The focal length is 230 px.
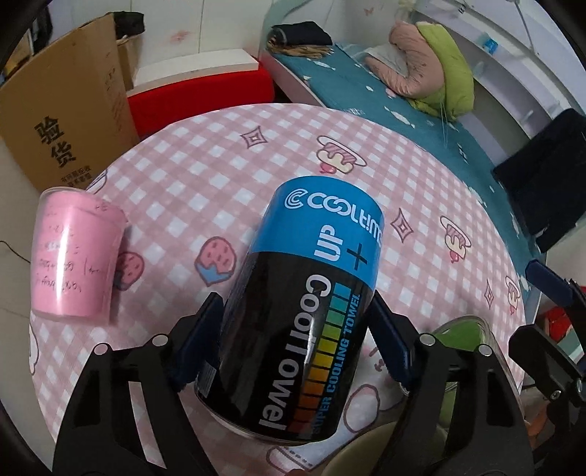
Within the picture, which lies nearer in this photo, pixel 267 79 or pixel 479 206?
pixel 479 206

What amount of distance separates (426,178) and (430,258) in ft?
0.349

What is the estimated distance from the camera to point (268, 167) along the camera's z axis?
0.177 m

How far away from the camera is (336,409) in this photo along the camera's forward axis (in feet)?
0.216

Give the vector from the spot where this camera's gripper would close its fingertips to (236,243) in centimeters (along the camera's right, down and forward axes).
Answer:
(-3.8, -3.0, 1.3)

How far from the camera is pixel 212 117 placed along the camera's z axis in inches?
7.56

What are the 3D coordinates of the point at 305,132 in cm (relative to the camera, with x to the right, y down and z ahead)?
(1.1, -10.3, 20.7)

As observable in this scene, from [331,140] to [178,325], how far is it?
20.6cm

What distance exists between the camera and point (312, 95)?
81.5 cm

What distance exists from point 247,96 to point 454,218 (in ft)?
3.732

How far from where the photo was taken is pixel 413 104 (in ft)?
3.214

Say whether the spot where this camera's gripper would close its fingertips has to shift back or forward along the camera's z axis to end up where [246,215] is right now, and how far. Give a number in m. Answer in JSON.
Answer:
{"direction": "forward", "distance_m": 0.023}

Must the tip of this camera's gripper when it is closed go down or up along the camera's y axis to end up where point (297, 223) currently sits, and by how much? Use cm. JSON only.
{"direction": "up", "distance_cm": 4.0}

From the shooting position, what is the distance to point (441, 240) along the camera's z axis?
7.38 inches

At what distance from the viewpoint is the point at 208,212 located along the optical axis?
0.487ft

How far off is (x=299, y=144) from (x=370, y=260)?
0.143 m

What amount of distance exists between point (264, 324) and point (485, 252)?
27.4cm

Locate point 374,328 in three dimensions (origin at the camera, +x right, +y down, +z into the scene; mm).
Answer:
(37, 42, 91)

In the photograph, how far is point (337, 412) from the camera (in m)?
0.066

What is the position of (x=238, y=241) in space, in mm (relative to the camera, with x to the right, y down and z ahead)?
(-36, 3, 144)

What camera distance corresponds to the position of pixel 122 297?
0.109 meters

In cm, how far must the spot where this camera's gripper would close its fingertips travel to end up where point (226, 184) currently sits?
9.4

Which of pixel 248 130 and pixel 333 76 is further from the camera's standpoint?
pixel 333 76

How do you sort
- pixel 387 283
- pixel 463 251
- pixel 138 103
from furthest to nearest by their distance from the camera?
pixel 138 103 → pixel 463 251 → pixel 387 283

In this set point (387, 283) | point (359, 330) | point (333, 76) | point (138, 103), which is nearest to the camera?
point (359, 330)

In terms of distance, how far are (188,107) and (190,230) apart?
3.484 feet

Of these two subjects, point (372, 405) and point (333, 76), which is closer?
point (372, 405)
